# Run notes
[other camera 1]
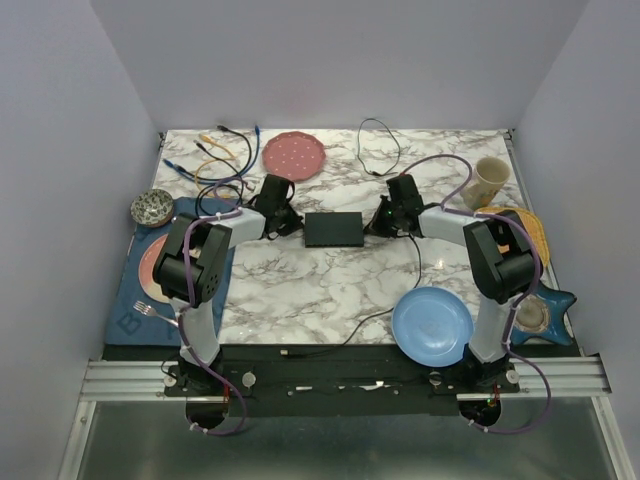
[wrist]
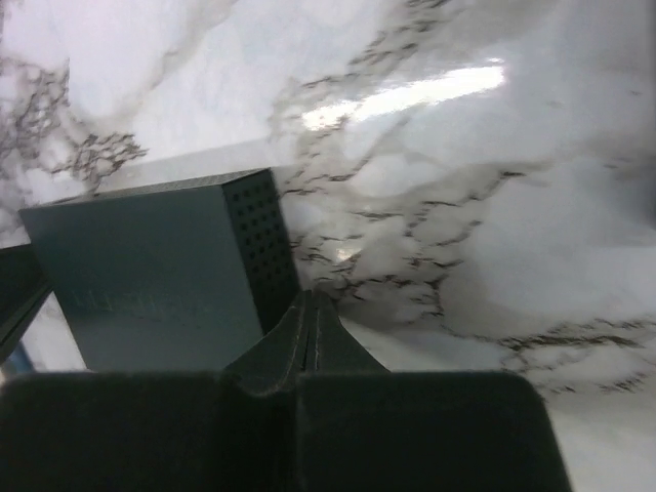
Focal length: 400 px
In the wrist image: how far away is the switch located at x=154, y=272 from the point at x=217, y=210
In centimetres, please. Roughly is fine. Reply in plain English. Roughly 5 centimetres in a straight line.
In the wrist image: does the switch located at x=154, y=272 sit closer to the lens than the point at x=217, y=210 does no
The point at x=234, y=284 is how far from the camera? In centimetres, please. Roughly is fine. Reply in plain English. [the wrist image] Roughly 14 centimetres.
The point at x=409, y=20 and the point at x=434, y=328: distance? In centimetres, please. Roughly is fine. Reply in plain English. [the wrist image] About 9 centimetres apart.
